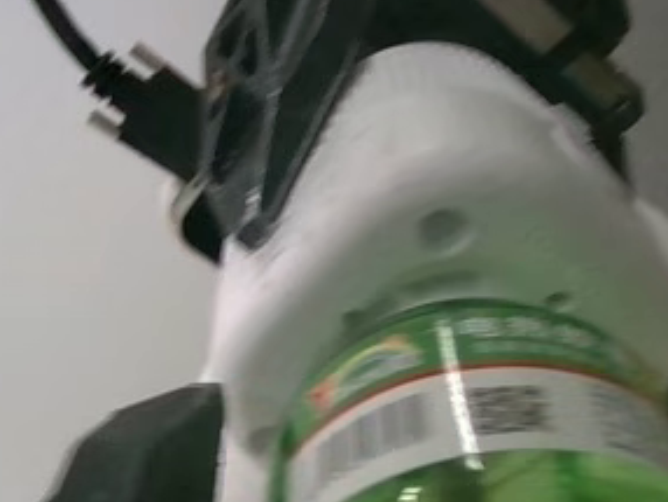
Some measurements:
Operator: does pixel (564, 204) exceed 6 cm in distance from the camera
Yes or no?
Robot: Yes.
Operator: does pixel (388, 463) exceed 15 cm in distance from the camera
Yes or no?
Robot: No.
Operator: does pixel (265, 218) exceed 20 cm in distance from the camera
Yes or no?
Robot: No.
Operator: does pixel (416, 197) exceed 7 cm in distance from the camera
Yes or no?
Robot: Yes.
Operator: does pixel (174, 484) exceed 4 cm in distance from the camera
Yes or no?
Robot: Yes.
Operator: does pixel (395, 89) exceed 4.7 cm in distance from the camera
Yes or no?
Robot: Yes.
